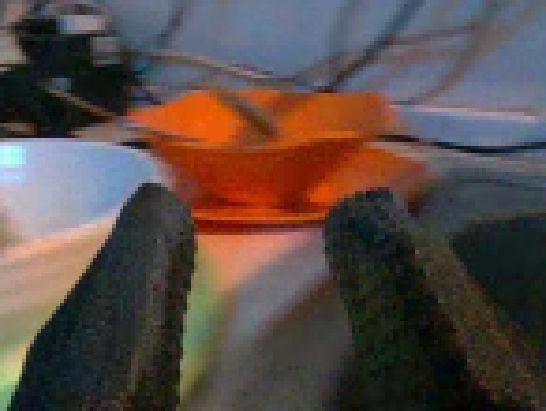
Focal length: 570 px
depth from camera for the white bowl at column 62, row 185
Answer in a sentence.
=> The range from the camera to the white bowl at column 62, row 185 is 25.9 centimetres.
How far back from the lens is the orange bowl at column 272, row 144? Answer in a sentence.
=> The orange bowl at column 272, row 144 lies at roughly 32.4 centimetres from the camera.
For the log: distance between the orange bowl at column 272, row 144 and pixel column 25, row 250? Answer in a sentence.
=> Taking depth into account, the orange bowl at column 272, row 144 and pixel column 25, row 250 are 18.9 centimetres apart.
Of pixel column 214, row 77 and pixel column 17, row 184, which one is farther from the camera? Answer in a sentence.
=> Between pixel column 17, row 184 and pixel column 214, row 77, the one lying at greater depth is pixel column 214, row 77.
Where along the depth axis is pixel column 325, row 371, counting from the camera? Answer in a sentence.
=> The camera sees pixel column 325, row 371 at a depth of 22.9 centimetres.
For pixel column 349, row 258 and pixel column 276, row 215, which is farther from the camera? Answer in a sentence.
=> As for pixel column 349, row 258 and pixel column 276, row 215, the farther away is pixel column 276, row 215.
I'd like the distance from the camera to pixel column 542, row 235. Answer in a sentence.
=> Looking through the camera, pixel column 542, row 235 is about 37.0 centimetres away.
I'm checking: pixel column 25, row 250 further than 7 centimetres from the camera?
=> yes
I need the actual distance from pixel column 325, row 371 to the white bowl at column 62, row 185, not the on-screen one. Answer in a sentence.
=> Pixel column 325, row 371 and the white bowl at column 62, row 185 sit about 14.3 centimetres from each other.
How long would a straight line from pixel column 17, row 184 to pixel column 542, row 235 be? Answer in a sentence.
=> Pixel column 17, row 184 and pixel column 542, row 235 are 31.1 centimetres apart.
